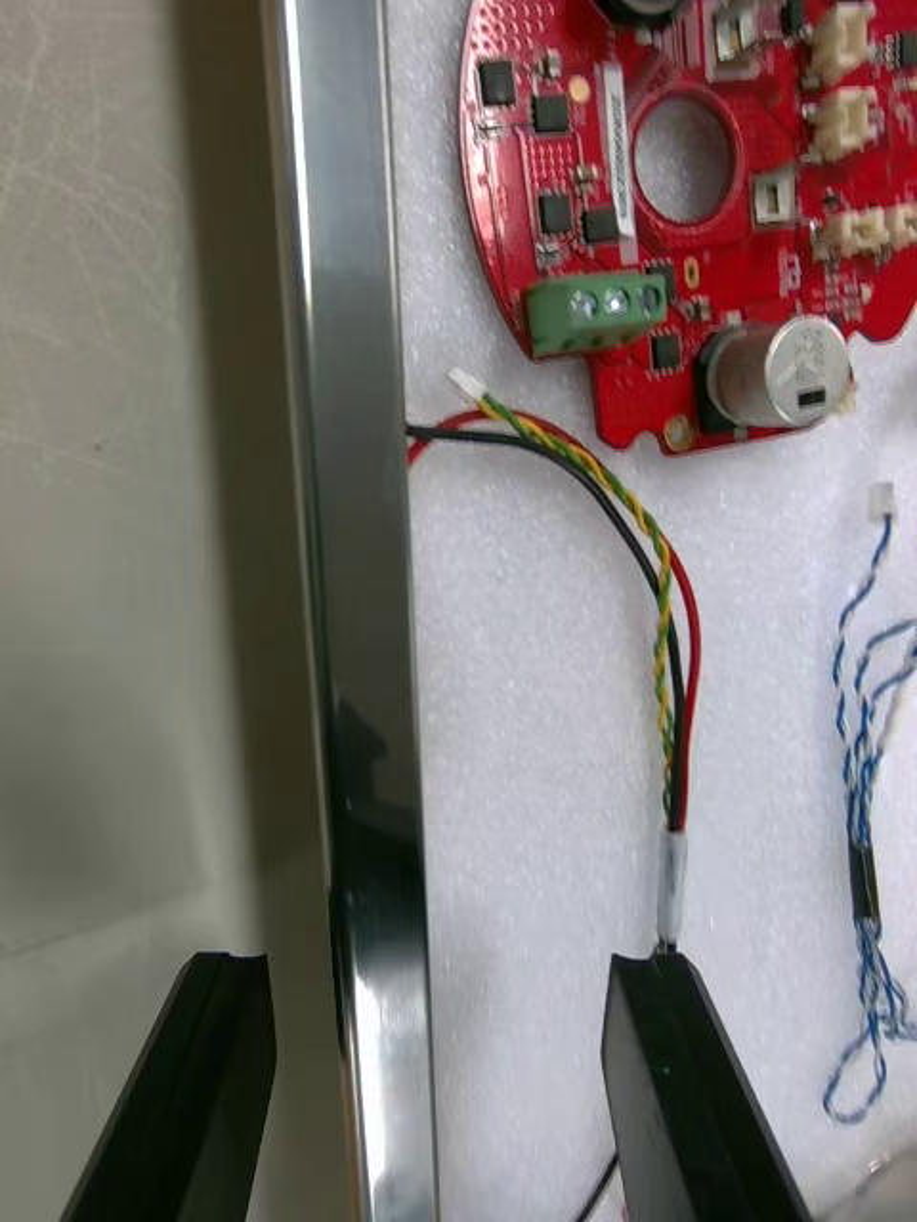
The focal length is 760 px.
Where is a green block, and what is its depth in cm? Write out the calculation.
Position in the image: (600, 312)
Edge pixels: (527, 320), (667, 304)
Size in the image = √((667 - 527)² + (320 - 304)²) = 141 px
Real size ≈ 2.0 cm
Depth = focal length · real size / size in the image = 760 · 2.0 / 141 = 10.8 cm
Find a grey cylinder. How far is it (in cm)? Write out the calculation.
Position in the image: (774, 375)
Edge pixels: (768, 324), (778, 429)
Size in the image = √((778 - 768)² + (429 - 324)²) = 105 px
Real size ≈ 1.6 cm
Depth = focal length · real size / size in the image = 760 · 1.6 / 105 = 11.6 cm
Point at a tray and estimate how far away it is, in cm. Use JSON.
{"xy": [356, 478], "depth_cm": 8.6}
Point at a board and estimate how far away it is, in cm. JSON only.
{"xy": [669, 210], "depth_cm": 12.1}
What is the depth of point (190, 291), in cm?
10.0
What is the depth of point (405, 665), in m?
0.092
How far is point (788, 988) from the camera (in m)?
0.177
